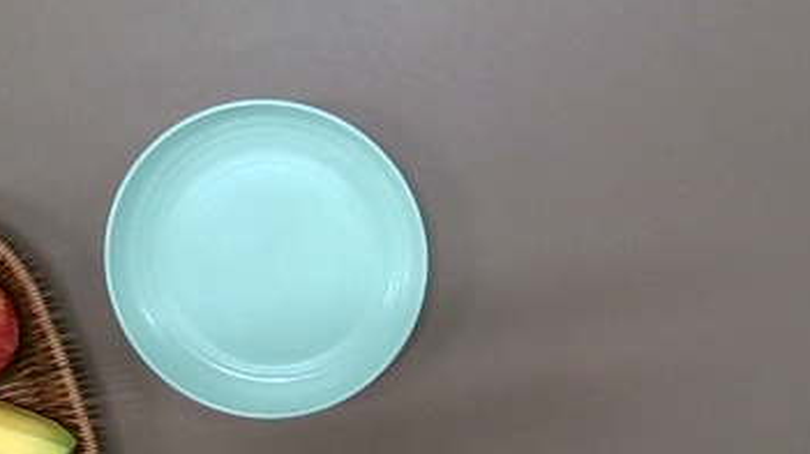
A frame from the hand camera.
[request] Is the pale mint plate's width bigger than 8.9 cm?
A: No
B: Yes
[reply] B
[request] Distance of the pale mint plate from the lens?
A: 93.0 cm
B: 256.7 cm
C: 56.0 cm
D: 154.5 cm
[reply] C
